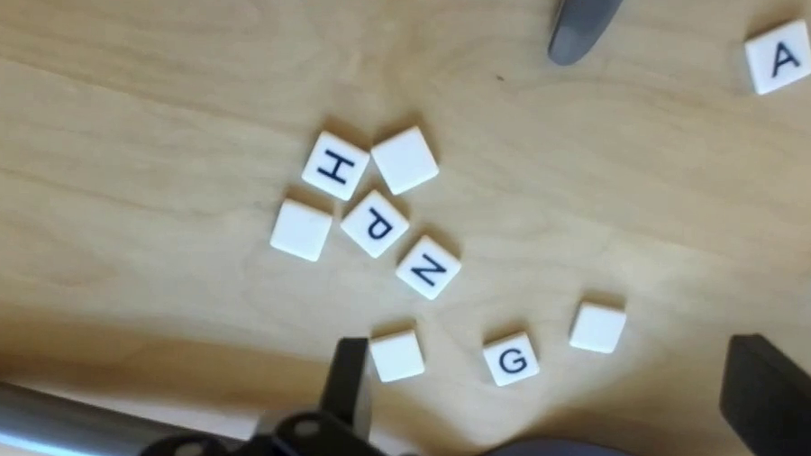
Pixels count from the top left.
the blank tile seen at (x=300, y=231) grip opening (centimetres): 1.9
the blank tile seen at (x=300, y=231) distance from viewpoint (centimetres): 24.2
